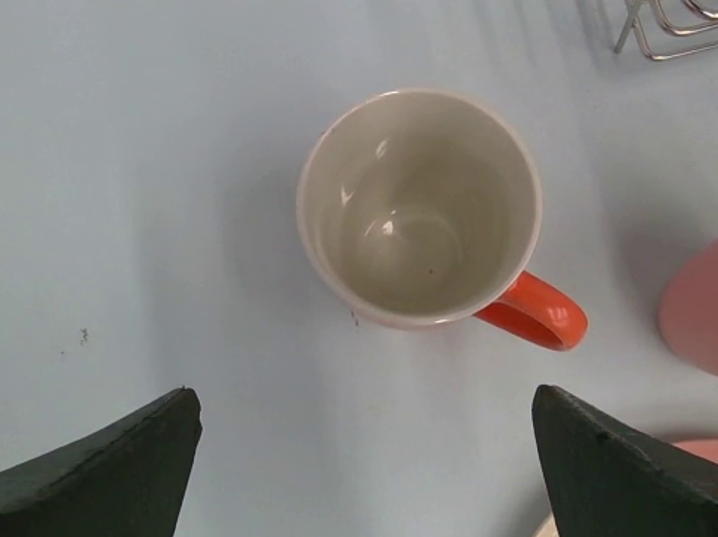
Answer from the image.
Taking min over x of the image's centre point and the dish rack at (709, 14), which would be picked, the object or the centre?
the centre

To get the dish rack at (709, 14) out of the picture by the shortest sideways route, do I slide it right or left?
right

